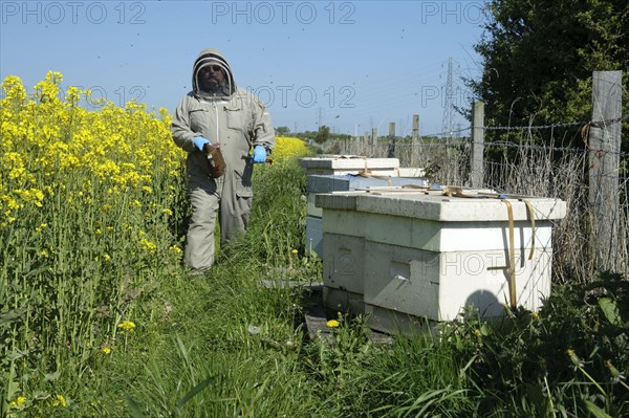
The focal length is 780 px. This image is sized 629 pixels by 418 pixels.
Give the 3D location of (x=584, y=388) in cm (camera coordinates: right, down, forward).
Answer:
(110, 73, 318)

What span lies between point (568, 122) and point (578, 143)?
1.06 ft

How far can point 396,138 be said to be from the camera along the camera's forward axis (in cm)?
2225

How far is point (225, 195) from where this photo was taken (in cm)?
786

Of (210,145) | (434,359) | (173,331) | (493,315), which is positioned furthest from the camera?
(210,145)

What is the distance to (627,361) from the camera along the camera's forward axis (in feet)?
9.72

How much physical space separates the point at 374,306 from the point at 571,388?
1.63 m

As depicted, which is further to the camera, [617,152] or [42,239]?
[617,152]

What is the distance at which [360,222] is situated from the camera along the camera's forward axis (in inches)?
190

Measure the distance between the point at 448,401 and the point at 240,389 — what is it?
37.0 inches

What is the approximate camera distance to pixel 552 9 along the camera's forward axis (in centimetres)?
939

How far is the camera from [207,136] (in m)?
7.75

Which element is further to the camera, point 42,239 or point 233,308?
point 233,308

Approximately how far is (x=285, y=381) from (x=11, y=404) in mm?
1305

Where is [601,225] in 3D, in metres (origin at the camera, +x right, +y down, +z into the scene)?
(2.03, 0.12, 5.52)

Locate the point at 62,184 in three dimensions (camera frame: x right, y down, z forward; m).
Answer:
(-1.44, -0.14, 4.44)

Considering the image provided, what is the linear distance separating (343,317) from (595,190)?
6.98ft

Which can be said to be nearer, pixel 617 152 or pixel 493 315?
pixel 493 315

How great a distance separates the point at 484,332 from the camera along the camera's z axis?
12.0ft

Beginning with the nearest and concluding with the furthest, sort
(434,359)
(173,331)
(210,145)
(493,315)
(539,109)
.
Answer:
(434,359) < (493,315) < (173,331) < (210,145) < (539,109)

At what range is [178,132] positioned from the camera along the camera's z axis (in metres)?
7.57

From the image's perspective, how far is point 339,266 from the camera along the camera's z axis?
506 centimetres

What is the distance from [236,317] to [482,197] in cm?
184
